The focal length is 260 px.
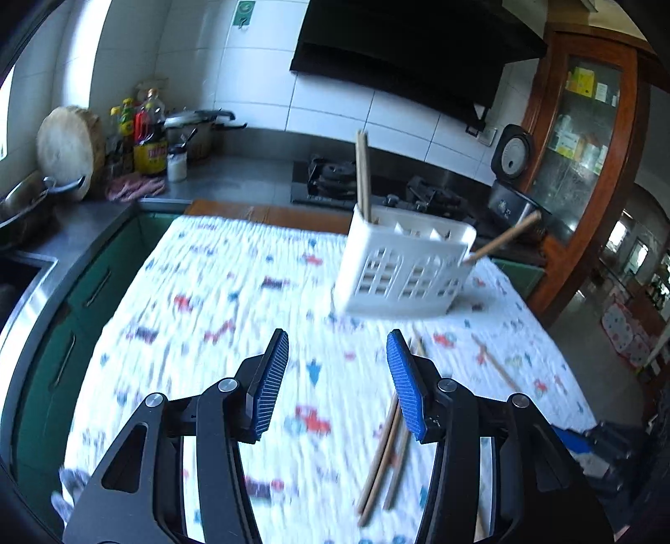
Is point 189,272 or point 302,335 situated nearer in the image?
point 302,335

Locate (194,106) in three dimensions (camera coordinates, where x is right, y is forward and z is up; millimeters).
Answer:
(-610, 810, 702)

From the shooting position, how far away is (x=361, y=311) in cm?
36.1

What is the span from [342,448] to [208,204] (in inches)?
22.13

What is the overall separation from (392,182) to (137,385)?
111.1cm

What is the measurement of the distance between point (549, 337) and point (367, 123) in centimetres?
103.3

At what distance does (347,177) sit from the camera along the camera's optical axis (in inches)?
33.06

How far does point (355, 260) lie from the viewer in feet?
1.02

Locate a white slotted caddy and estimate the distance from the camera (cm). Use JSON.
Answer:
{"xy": [401, 272], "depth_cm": 32.2}

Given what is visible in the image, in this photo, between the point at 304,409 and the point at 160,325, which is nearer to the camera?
the point at 304,409

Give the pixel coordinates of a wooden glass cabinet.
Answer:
[586,125]

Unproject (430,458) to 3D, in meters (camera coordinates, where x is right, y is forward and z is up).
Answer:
(0.099, 0.209, -0.201)

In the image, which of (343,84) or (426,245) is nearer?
(426,245)

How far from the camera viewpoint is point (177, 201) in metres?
0.56

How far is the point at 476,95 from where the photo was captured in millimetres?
839

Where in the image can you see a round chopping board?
(68,147)

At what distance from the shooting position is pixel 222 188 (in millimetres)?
658

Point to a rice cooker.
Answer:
(511,183)

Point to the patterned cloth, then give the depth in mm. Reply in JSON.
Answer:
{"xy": [202, 310], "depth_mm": 307}

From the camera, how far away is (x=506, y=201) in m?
0.93

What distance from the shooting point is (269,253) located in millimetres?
442

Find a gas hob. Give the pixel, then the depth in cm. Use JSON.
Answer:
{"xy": [335, 180], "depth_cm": 83.1}

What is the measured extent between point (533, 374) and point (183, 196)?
881 millimetres
